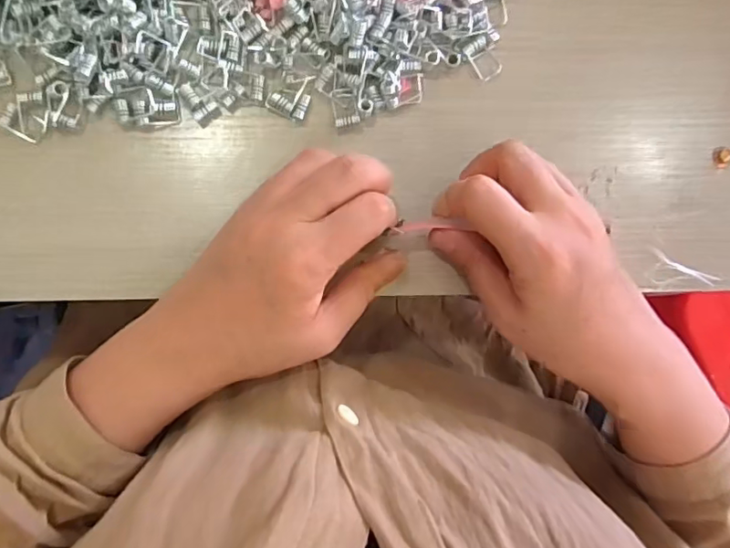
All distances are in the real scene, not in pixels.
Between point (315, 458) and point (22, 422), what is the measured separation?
0.14 metres

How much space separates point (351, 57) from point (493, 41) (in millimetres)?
79

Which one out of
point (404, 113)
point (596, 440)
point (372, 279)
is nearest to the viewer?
point (372, 279)

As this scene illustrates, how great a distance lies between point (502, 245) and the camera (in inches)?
9.57

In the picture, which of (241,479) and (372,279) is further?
(372,279)

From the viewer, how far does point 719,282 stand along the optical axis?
11.99 inches

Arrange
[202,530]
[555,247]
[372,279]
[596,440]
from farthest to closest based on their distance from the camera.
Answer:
[596,440] > [372,279] > [555,247] > [202,530]

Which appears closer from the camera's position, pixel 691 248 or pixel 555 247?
pixel 555 247

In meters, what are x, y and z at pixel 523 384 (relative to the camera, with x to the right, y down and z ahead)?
(0.114, 0.080, 0.400)

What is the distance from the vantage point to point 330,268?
0.777 feet

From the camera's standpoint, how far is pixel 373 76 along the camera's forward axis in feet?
0.97

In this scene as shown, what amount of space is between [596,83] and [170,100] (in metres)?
0.24

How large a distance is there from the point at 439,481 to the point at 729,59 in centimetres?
29.1

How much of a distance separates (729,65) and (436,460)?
0.28 meters

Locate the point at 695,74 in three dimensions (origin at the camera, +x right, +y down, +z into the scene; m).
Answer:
(0.188, -0.114, 0.317)

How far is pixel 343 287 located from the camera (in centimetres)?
26.1

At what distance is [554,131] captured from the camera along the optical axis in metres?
0.31

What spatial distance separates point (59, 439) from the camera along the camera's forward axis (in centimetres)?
24.7

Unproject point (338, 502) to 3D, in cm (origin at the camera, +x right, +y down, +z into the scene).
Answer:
(-1.0, 8.4, 20.3)

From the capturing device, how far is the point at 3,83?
0.29m

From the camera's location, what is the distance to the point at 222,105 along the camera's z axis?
29.2 cm

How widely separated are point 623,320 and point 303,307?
147mm

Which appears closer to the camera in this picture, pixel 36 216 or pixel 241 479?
pixel 241 479
